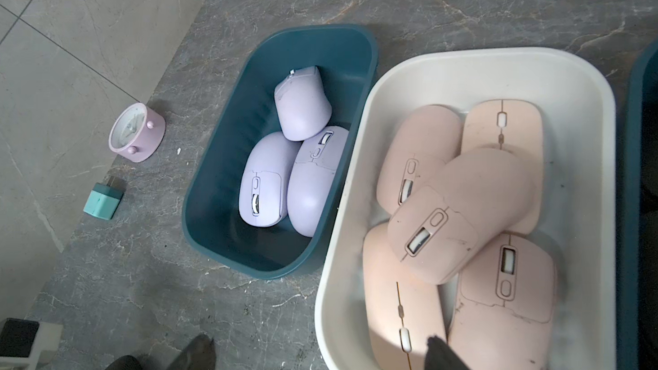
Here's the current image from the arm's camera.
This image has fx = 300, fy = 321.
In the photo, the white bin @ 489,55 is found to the right of the gripper.
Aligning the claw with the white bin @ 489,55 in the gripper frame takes 0.126 m to the right and 0.063 m up.
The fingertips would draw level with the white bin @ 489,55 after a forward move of 0.183 m.
